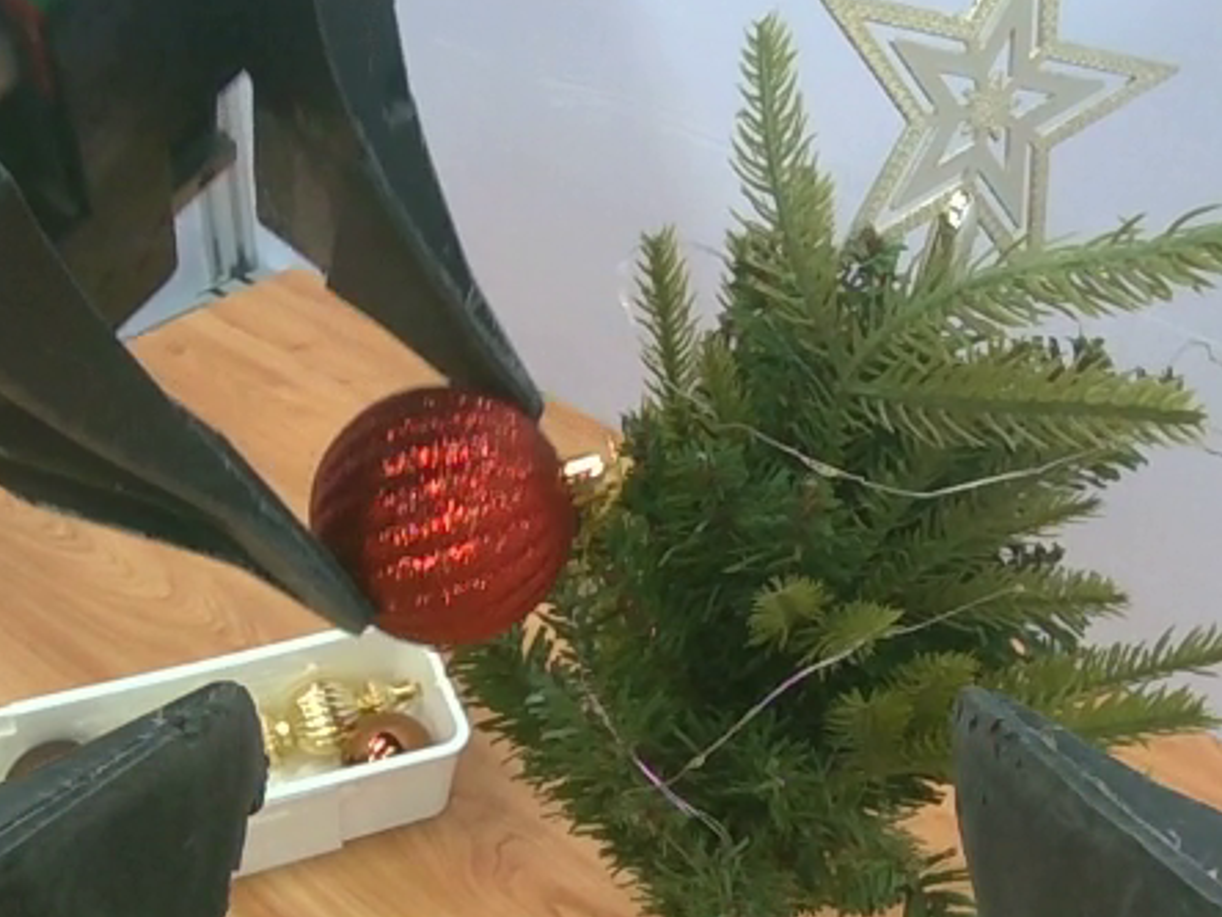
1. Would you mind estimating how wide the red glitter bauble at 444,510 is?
Approximately 50mm
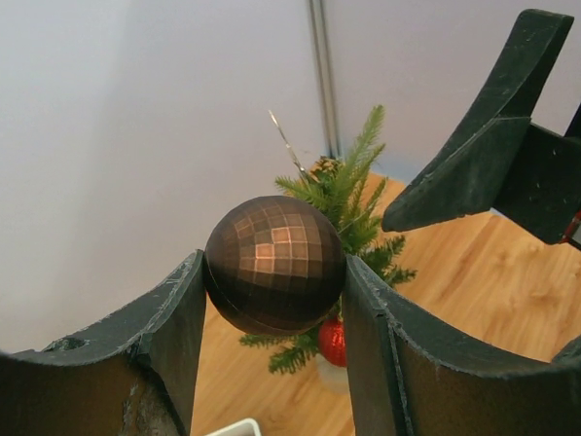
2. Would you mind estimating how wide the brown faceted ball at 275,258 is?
Approximately 43mm
